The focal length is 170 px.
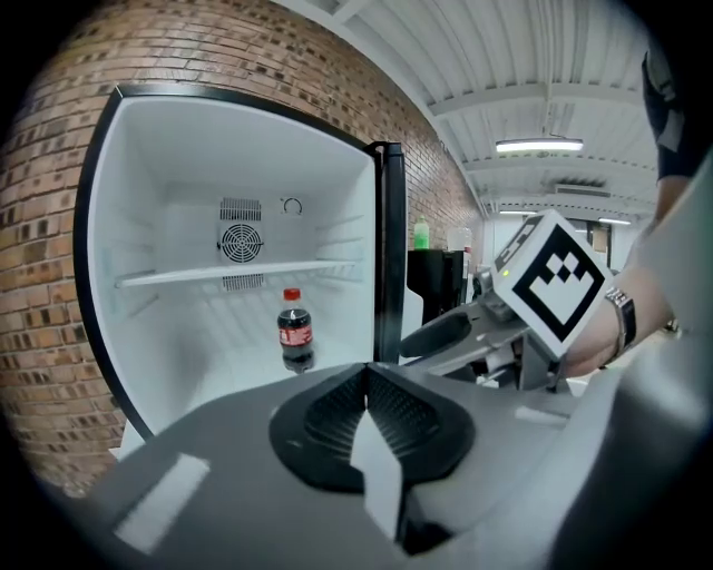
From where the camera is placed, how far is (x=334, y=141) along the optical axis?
0.699 ft

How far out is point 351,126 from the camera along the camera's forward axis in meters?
0.66

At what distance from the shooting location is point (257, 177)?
0.922 feet

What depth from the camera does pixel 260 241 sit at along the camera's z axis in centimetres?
33.3

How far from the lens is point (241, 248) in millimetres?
303

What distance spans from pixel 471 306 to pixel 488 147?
3.45 metres

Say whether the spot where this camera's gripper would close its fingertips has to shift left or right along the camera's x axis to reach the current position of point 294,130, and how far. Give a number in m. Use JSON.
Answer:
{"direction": "left", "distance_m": 0.098}

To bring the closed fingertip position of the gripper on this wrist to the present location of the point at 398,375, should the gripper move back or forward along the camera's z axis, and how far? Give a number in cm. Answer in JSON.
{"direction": "back", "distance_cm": 2.2}

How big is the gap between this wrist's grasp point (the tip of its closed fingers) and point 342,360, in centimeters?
26.7

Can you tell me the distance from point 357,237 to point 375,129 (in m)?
0.94

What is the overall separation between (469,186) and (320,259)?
11.975 ft

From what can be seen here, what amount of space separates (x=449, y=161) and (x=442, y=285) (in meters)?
2.05

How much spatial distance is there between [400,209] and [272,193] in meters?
0.29

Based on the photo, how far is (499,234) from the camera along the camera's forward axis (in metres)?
4.15

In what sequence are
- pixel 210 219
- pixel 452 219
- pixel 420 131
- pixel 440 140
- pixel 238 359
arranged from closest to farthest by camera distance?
pixel 210 219 < pixel 238 359 < pixel 420 131 < pixel 440 140 < pixel 452 219

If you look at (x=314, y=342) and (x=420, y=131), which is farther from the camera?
(x=420, y=131)

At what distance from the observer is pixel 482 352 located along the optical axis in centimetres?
9.8

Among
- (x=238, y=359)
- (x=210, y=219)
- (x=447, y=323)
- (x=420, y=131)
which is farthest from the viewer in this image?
(x=420, y=131)

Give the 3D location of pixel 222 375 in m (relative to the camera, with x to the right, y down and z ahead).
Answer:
(-0.268, 0.183, 0.246)

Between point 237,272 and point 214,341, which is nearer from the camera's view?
point 237,272

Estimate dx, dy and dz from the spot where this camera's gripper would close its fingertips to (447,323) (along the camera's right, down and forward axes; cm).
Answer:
(9.1, -0.5, 6.8)

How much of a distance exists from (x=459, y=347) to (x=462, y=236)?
167.3cm

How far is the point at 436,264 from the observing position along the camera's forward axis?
0.70 m

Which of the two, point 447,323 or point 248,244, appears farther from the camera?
point 248,244

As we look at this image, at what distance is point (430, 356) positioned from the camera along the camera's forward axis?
5.03 inches

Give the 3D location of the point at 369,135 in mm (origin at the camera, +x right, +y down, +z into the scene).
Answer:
(47, -809, 755)

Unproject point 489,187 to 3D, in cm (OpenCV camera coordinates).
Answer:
(313.8, -229.7, 319.2)
